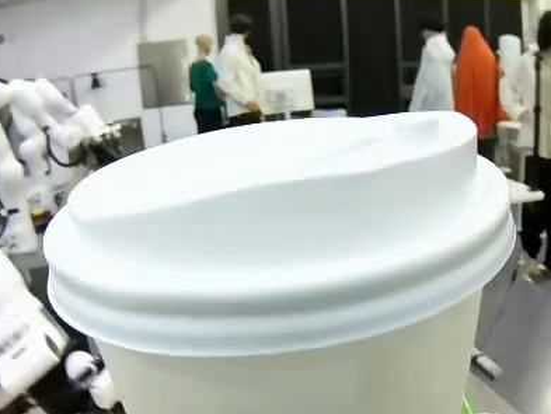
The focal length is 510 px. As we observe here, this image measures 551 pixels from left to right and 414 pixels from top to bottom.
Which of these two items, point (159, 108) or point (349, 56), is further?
point (349, 56)

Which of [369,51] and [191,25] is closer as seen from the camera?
[191,25]

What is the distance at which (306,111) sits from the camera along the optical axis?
5.318 metres

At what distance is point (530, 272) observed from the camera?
3.212 metres

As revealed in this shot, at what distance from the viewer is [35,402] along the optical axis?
0.480 m

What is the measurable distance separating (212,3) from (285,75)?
178.8cm

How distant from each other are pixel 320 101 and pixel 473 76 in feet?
9.942

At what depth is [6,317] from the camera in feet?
1.534

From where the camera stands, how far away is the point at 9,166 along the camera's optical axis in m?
1.921

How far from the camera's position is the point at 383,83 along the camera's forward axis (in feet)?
22.828

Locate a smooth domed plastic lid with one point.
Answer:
(282, 229)

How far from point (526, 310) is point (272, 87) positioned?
338.2 cm

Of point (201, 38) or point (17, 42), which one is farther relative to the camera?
point (17, 42)

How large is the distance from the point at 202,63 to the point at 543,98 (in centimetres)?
311.1

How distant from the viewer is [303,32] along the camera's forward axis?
654.7cm

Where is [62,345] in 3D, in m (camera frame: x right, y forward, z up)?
(-0.219, 0.479, -0.139)

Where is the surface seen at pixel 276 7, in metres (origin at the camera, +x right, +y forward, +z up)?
(0.013, 6.364, 2.615)

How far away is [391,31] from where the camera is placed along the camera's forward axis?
22.335 ft
